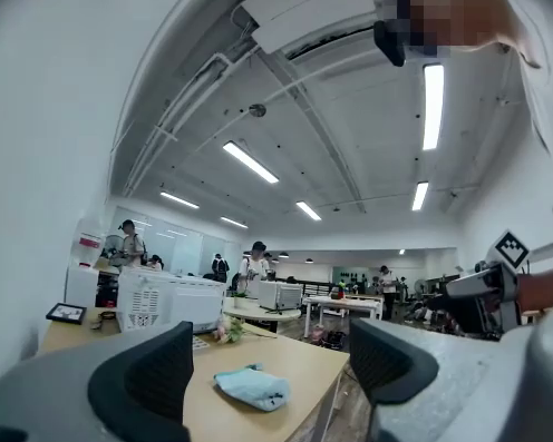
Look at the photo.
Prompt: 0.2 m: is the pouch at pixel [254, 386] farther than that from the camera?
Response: yes

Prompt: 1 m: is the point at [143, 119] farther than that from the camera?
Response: yes

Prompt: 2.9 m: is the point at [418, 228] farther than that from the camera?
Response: yes

